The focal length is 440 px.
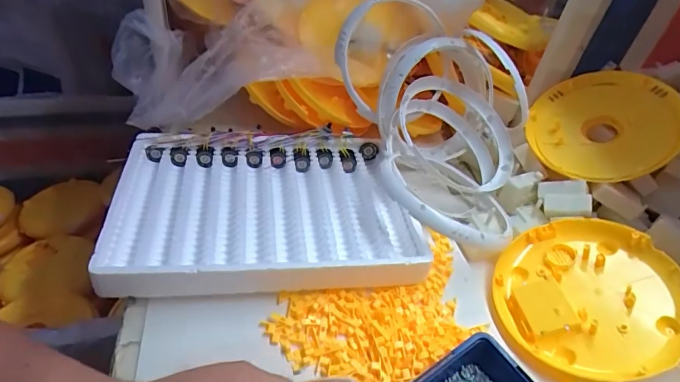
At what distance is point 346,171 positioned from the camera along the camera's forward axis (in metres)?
0.629

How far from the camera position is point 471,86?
710 millimetres

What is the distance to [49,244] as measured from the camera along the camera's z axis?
3.021 feet

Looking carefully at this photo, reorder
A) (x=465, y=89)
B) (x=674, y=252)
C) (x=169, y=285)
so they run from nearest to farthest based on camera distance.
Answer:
(x=169, y=285), (x=674, y=252), (x=465, y=89)

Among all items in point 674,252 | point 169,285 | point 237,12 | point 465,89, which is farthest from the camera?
point 465,89

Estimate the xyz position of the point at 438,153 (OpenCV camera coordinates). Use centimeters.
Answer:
(15.5, -5.9, 69.4)

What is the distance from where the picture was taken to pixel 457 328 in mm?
463

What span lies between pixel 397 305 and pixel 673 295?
27.7 cm

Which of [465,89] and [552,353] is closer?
[552,353]

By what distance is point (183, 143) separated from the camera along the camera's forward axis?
594 mm

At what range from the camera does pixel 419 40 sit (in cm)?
63.5

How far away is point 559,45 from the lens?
63.8 cm

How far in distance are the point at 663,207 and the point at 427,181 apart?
0.987 feet

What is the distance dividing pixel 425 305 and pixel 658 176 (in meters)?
0.374

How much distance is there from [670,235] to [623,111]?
18.9cm

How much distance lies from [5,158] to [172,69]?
0.634 meters

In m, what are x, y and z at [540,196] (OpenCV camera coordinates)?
(0.266, 0.007, 0.587)

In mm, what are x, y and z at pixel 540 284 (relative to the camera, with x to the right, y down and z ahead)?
(222, 104, 492)

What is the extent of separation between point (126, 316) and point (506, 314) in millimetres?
396

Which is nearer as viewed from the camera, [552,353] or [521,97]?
[552,353]

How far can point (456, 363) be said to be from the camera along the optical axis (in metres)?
0.388

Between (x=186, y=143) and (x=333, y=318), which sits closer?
(x=333, y=318)

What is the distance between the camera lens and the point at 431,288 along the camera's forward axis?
1.630 ft
